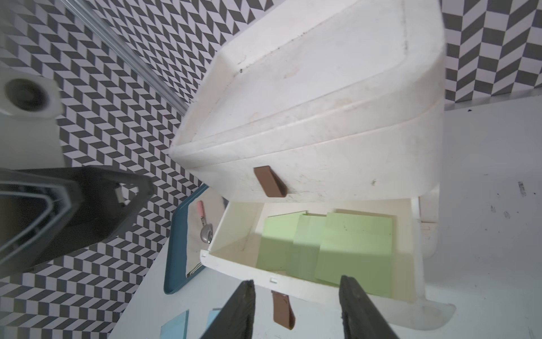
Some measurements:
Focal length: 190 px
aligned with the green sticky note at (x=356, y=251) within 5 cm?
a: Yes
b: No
b
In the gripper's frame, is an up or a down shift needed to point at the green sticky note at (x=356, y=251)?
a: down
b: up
a
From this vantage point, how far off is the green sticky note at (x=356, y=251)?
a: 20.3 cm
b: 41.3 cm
a
